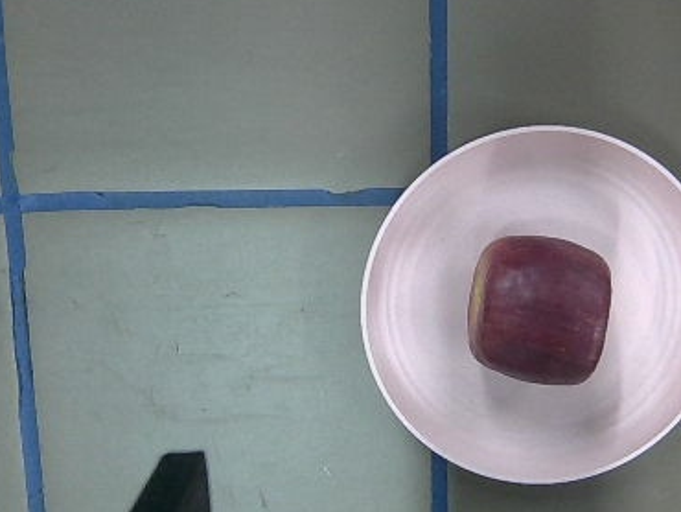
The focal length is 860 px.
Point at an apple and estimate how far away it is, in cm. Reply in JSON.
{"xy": [542, 290], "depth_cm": 41.0}
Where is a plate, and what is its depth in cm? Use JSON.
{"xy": [565, 183], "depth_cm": 47.3}
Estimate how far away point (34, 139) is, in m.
0.474
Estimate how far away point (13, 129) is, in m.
0.473
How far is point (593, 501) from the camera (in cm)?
51.2
